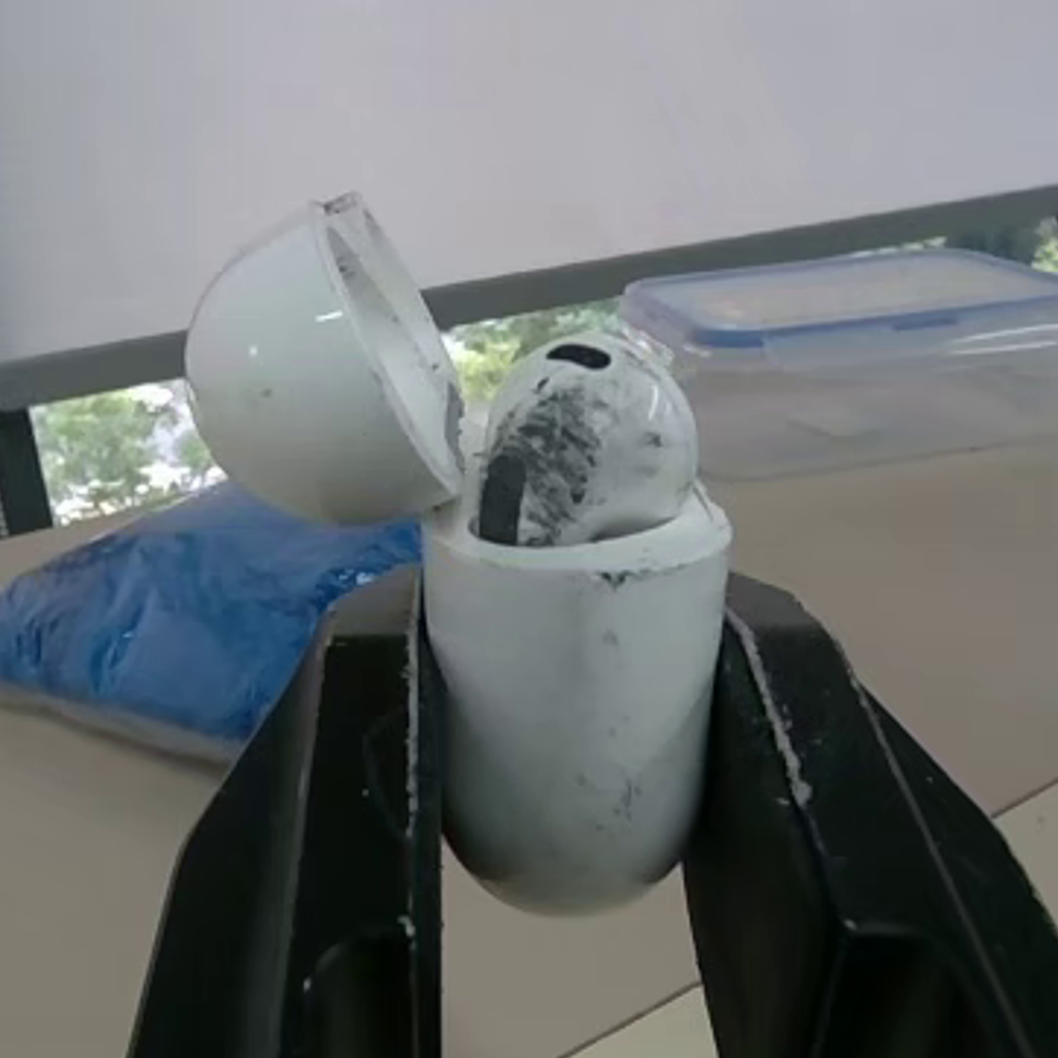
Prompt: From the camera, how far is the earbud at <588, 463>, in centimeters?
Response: 7 cm

